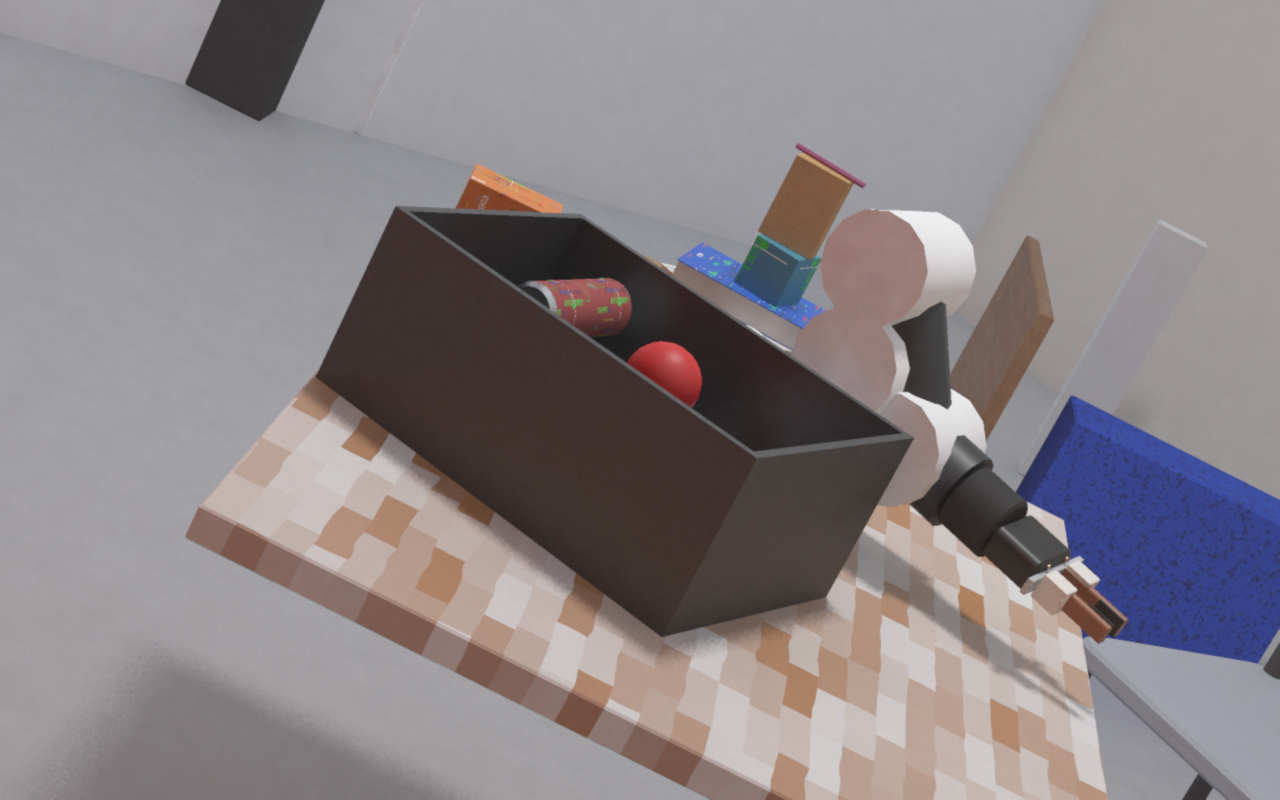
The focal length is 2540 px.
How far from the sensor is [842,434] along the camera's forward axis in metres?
2.27

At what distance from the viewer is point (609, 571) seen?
2059 mm

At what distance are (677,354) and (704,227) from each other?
4160mm

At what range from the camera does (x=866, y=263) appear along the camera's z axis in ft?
7.73

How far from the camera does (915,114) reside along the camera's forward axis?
21.333 feet

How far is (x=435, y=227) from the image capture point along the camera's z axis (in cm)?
220.3

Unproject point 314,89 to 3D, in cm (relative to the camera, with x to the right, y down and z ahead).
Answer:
(-71.2, -67.9, 556.3)

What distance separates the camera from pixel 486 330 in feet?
6.92

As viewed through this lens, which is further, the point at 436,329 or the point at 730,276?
the point at 730,276

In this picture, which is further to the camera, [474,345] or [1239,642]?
[1239,642]

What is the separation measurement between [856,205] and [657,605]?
460.5 cm

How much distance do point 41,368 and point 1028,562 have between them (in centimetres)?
187.6

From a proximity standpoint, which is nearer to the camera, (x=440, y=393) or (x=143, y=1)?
(x=440, y=393)

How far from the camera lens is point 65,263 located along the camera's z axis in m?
4.15

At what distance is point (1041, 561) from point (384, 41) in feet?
11.56

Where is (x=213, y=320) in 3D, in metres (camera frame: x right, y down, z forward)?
(-0.708, -0.132, 4.223)

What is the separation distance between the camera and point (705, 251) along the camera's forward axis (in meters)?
2.67

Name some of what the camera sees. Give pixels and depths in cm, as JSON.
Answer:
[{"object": "can", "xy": [585, 303], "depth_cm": 227.2}]
